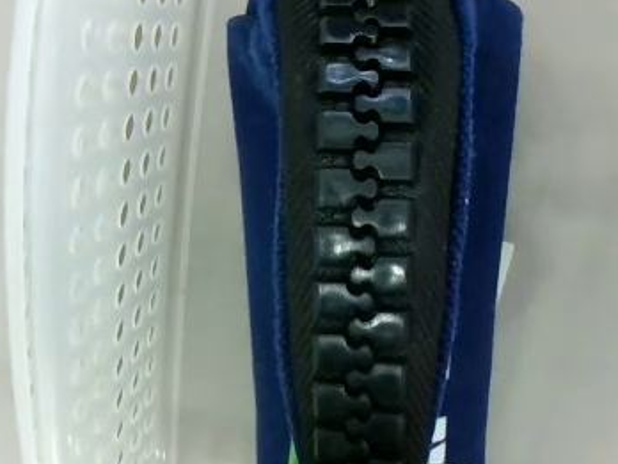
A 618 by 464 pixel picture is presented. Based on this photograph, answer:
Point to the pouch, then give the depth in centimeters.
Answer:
(366, 173), 7.7 centimeters

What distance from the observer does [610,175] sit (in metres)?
0.186

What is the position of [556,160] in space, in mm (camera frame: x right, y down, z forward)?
(76, -22, 187)

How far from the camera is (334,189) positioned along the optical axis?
7.7 centimetres

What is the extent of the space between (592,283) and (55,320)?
0.161 metres

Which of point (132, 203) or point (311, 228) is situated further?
point (132, 203)

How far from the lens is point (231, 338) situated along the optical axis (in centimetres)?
22.0

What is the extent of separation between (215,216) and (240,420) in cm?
7.7

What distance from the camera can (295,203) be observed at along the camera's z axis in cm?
8.0

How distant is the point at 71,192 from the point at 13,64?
33mm

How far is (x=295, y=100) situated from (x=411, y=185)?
0.060 ft

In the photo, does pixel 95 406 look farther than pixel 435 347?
Yes

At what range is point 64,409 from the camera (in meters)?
0.155

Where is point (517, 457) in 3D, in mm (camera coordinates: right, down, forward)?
(76, 83, 219)

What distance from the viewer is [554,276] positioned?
198 millimetres

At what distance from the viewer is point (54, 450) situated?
0.506ft

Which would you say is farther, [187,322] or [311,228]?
[187,322]

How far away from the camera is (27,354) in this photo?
0.142m
